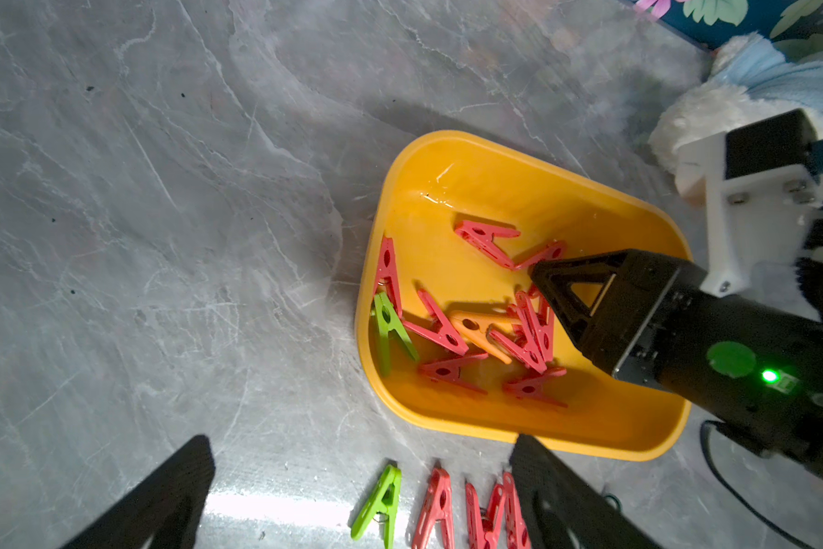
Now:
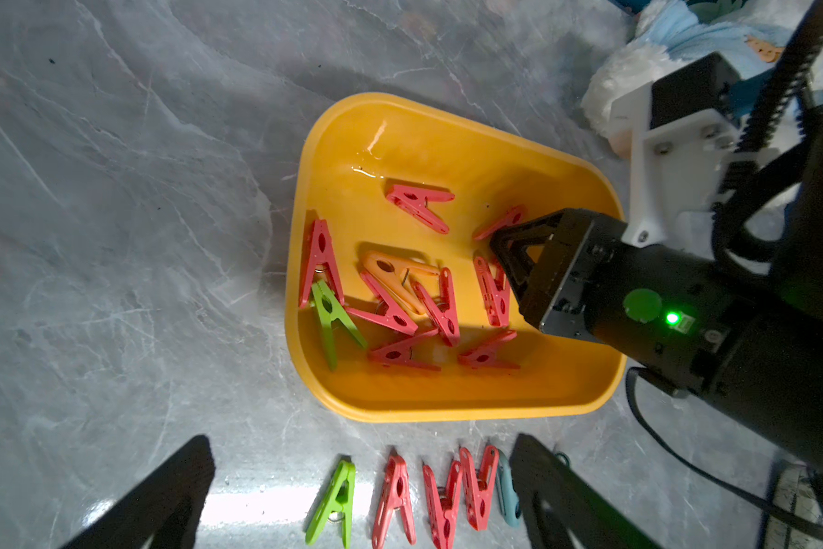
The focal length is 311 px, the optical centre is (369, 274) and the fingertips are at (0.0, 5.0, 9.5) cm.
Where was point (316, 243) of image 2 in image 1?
[382, 258]
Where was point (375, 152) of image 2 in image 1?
[443, 182]
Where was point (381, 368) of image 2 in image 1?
[429, 382]
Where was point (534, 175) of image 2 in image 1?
[599, 214]
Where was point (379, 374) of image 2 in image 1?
[427, 388]
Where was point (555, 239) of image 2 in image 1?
[625, 281]
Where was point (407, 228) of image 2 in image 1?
[469, 257]
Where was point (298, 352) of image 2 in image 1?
[367, 351]
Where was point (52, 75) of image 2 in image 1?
[182, 106]
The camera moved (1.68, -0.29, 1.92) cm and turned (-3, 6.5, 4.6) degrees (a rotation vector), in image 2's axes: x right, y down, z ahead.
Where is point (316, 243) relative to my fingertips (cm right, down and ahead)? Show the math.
In image 1: (382, 258)
Lens distortion: small
With the camera's turn undone = (382, 258) rotated by (3, -6.5, -4.6) degrees = (345, 242)
Parallax in x = 345 - 316 = 29 px
Pixels from centre = 345 - 369 = -24 px
Depth = (focal length × move right - pixels from centre × move ahead) / parallax = (311 × 1.68 - (-24) × 1.92) / 29 = (522.48 - (-46.08)) / 29 = 568.56 / 29 = 19.6 cm
Right of the camera ≈ -3.3 cm
Down from the camera ≈ -1.8 cm
Offset = (right, down, depth) - fingertips = (-3.3, -1.8, 19.6) - (0.0, 5.0, 9.5) = (-3.3, -6.8, 10.1) cm
Would the fingertips close on that exact spot? no
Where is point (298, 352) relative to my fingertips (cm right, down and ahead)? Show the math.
In image 1: (367, 351)
Lens distortion: small
With the camera's turn undone = (367, 351) rotated by (3, -6.5, -4.6) degrees = (337, 336)
Parallax in x = 337 - 298 = 39 px
Pixels from centre = 337 - 369 = -32 px
Depth = (focal length × move right - pixels from centre × move ahead) / parallax = (311 × 1.68 - (-32) × 1.92) / 39 = (522.48 - (-61.44)) / 39 = 583.92 / 39 = 15.0 cm
Right of the camera ≈ -3.4 cm
Down from the camera ≈ 3.5 cm
Offset = (right, down, depth) - fingertips = (-3.4, 3.5, 15.0) - (0.0, 5.0, 9.5) = (-3.4, -1.5, 5.5) cm
Would the fingertips close on that exact spot? no
